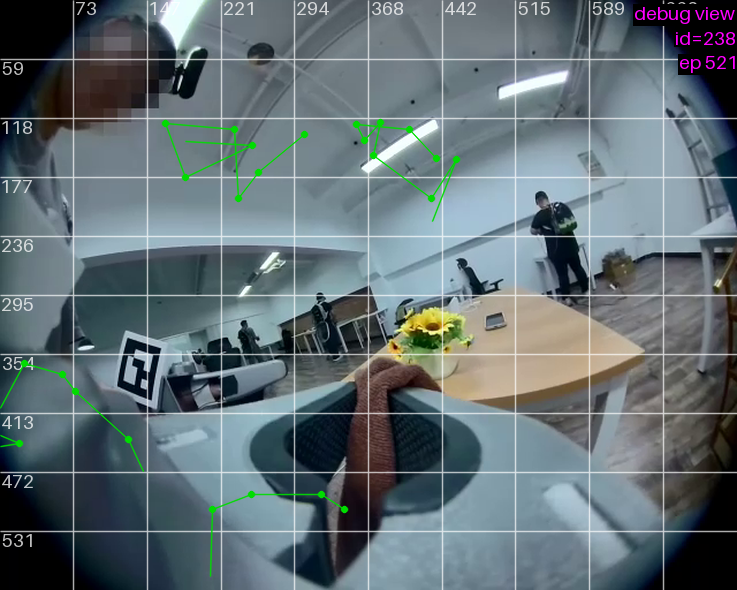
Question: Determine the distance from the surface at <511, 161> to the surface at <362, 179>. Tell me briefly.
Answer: I'd say 9.3 ft.

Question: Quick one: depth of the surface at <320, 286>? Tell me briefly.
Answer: The surface at <320, 286> sits about 16.6 ft away.

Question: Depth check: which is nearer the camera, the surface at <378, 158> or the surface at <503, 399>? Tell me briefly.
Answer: The surface at <503, 399> is the nearer one.

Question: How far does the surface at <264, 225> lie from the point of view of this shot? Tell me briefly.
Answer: The camera is 6.7 ft from the surface at <264, 225>.

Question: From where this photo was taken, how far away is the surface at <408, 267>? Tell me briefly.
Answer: Maybe 12.2 ft.

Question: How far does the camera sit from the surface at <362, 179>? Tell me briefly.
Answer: Around 9.9 ft.

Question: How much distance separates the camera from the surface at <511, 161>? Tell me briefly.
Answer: The depth is 7.0 ft.

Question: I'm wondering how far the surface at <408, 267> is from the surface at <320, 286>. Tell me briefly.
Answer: roughly 8.8 ft

